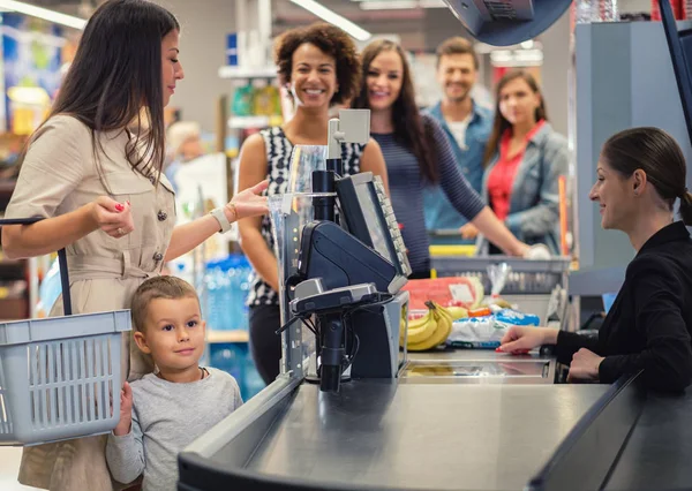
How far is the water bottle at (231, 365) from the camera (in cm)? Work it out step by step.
Endpoints: (244, 343), (244, 397)
Physical size ≈ 33.6 cm
Size in pixels = 397 - 343 = 54 px
Focal length ≈ 1030 px
Distance = focal length * physical size / size in pixels = 1030 * 33.6 / 54 = 640.9 cm
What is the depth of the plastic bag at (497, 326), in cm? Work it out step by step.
Endpoints: (445, 342), (539, 320)
Physical size ≈ 30.3 cm
Size in pixels = sqrt((539 - 445)^2 + (342 - 320)^2) = 97 px
Distance = focal length * physical size / size in pixels = 1030 * 30.3 / 97 = 321.7 cm
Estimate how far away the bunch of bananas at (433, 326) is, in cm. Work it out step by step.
Endpoints: (407, 350), (467, 310)
Physical size ≈ 21.6 cm
Size in pixels = sqrt((467 - 407)^2 + (350 - 310)^2) = 72 px
Distance = focal length * physical size / size in pixels = 1030 * 21.6 / 72 = 309.0 cm
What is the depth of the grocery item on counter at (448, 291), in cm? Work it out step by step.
Endpoints: (403, 289), (482, 286)
Physical size ≈ 28.3 cm
Size in pixels = sqrt((482 - 403)^2 + (289 - 286)^2) = 79 px
Distance = focal length * physical size / size in pixels = 1030 * 28.3 / 79 = 369.0 cm
